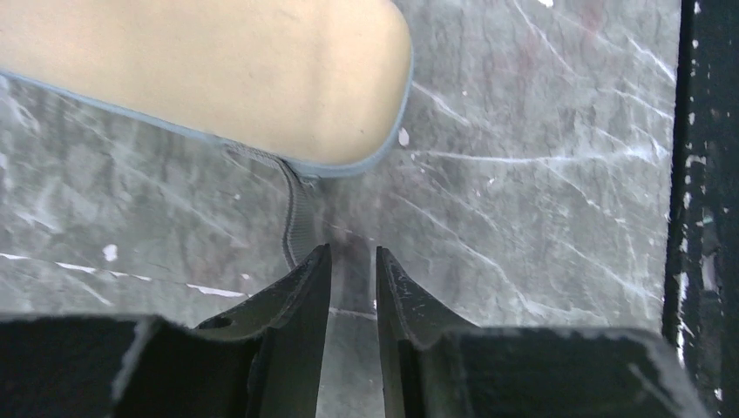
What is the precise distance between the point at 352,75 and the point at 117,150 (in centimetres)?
12.1

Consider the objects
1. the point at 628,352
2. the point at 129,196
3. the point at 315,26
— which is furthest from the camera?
the point at 129,196

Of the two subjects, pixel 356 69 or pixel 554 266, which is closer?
pixel 356 69

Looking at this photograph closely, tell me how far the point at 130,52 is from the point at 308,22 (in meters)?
0.06

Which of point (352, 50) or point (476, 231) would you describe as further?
point (476, 231)

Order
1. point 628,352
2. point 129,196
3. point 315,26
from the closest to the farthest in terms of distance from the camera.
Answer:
point 628,352, point 315,26, point 129,196

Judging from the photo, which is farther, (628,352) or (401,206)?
(401,206)

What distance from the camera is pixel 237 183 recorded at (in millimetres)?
173

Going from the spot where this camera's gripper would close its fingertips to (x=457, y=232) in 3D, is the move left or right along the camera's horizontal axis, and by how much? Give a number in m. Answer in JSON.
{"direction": "right", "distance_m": 0.047}

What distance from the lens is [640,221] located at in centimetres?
18.0

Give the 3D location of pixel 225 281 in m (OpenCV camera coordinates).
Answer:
(-0.064, 0.031, 0.167)

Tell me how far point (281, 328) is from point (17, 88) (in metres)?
0.20

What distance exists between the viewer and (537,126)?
0.602ft

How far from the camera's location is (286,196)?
17.3 cm

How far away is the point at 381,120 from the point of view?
0.432 feet

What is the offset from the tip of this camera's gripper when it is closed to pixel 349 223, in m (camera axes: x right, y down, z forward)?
(-0.002, -0.012, 0.024)

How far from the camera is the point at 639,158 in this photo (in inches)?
7.25

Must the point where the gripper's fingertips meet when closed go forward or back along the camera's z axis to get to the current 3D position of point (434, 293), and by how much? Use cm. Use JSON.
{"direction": "forward", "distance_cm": 2.2}

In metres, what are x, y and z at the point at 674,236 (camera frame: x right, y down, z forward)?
(0.148, 0.012, 0.180)

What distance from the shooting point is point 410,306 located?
0.09 metres

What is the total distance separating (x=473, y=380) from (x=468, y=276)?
147 millimetres

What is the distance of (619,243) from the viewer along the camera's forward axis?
7.01 inches

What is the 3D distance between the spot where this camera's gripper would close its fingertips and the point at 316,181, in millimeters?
44

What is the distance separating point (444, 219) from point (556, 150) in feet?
0.22

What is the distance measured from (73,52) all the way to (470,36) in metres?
0.17

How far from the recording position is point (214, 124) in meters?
0.13

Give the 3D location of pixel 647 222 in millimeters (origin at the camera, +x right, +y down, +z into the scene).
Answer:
(135, 5, 180)
